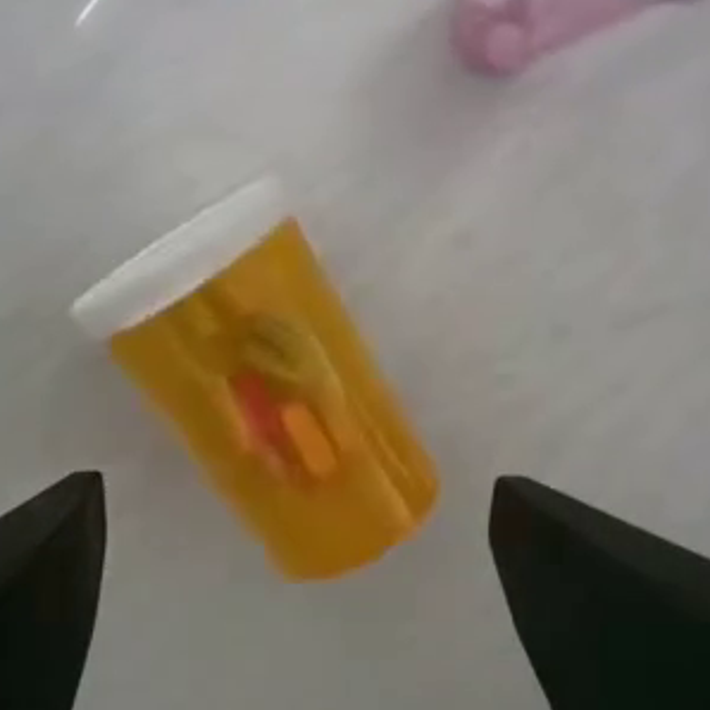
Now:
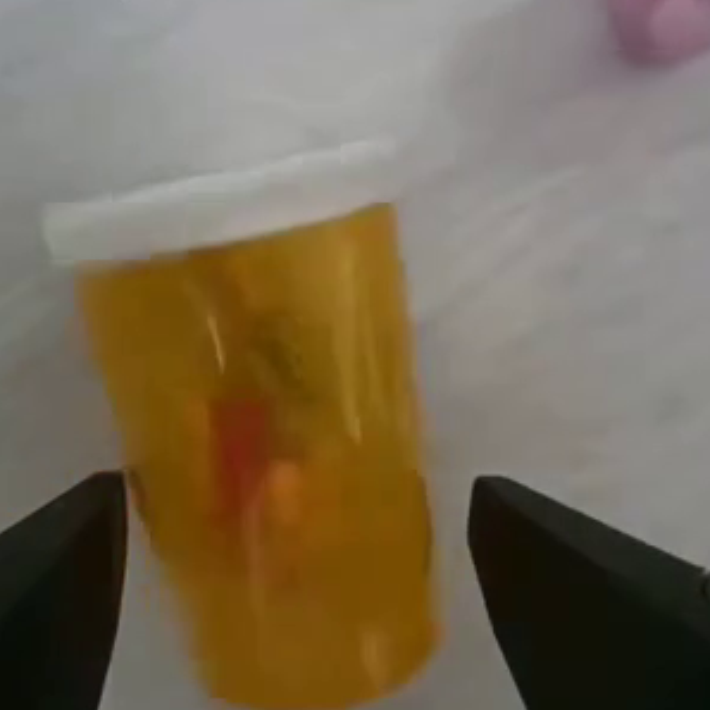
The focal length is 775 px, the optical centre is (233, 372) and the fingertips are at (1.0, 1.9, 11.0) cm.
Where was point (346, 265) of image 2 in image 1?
[278, 278]
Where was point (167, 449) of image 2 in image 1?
[204, 418]
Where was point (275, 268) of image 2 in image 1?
[232, 294]
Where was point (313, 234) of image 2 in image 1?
[243, 265]
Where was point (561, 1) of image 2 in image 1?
[432, 26]
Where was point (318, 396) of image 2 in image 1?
[299, 360]
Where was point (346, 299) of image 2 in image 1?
[288, 302]
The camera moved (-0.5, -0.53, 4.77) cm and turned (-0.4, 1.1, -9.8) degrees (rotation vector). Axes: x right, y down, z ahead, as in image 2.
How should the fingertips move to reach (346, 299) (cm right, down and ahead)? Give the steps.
Same point in image 1: (288, 302)
Lens distortion: small
With the camera's turn undone = (288, 302) rotated by (0.4, -1.1, 9.8) degrees = (285, 306)
Parallax in x = 285 - 346 = -61 px
Pixels from centre = 285 - 233 = 52 px
Depth = (focal length * move right - pixels from centre * move ahead) / parallax = (775 * (-0.5) - 52 * 4.77) / (-61) = (-387.5 - 248.04) / (-61) = -635.54 / (-61) = 10.4 cm
Right of the camera = (x - centre x) * depth / focal length = (346 - 233) * 10.4 / 775 = 1.5 cm
Down from the camera = (y - centre y) * depth / focal length = (299 - 372) * 10.4 / 775 = -1.0 cm
From the fingertips = (right, down, depth) - fingertips = (1.5, -1.0, 10.4) - (1.0, 1.9, 11.0) = (0.5, -2.9, -0.6) cm
Would the fingertips close on that exact spot? no
